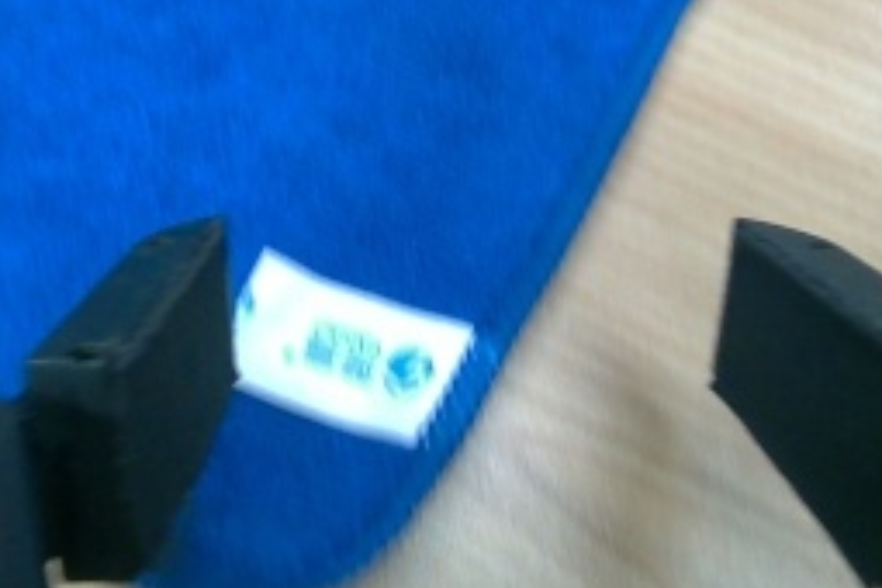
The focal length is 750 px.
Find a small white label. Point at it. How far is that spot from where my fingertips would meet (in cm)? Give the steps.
Where the fingertips would meet: at (469, 261), depth: about 11.2 cm
Small white label: at (357, 347), depth: about 12.3 cm
Ahead = object depth - fingertip depth = 12.3 - 11.2 = 1.1 cm
Right of the fingertips: about -1.7 cm
Down from the fingertips: about 1.5 cm
Straight-line distance = sqrt(ahead^2 + right^2 + down^2) = sqrt(1.1^2 + (-1.7)^2 + 1.5^2) = 2.5 cm
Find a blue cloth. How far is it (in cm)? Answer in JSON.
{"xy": [198, 29], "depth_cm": 15.0}
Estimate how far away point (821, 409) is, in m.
0.077
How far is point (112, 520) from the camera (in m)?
0.066
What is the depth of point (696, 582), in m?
0.107
